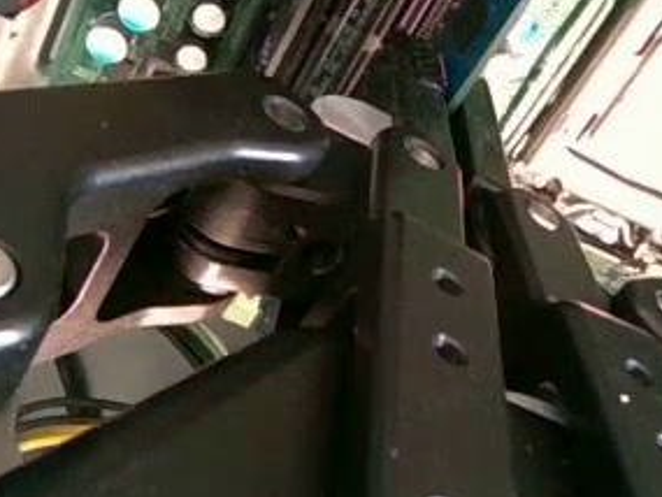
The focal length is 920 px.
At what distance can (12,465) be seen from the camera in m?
0.073

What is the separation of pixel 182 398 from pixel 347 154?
0.053 meters

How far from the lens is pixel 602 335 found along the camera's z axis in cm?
10.2

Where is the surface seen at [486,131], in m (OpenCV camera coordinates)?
(0.025, -0.019, 0.149)

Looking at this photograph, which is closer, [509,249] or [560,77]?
[509,249]

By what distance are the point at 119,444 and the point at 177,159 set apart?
0.119ft

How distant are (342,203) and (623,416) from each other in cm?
4.5

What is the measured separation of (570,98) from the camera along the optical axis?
0.184 metres

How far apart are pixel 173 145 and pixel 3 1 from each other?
0.367 ft

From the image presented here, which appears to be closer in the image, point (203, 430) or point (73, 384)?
point (203, 430)

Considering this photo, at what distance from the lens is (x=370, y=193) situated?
4.62 inches

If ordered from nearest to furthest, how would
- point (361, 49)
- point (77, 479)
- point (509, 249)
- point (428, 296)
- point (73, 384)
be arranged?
1. point (77, 479)
2. point (428, 296)
3. point (509, 249)
4. point (361, 49)
5. point (73, 384)

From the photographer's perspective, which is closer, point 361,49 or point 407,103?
point 407,103

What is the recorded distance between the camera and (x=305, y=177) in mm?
115

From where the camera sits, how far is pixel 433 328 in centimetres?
9.0

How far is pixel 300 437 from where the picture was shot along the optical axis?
0.266 ft

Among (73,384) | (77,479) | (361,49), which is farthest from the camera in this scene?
(73,384)

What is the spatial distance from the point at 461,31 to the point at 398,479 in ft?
0.363

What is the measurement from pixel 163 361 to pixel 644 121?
137mm

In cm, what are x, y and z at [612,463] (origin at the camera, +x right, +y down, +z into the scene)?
(2.6, 1.9, 8.5)

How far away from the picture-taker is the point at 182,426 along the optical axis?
0.252 feet

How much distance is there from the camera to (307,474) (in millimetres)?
78

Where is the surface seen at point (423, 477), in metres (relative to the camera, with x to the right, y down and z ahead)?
(0.007, 0.018, 0.073)
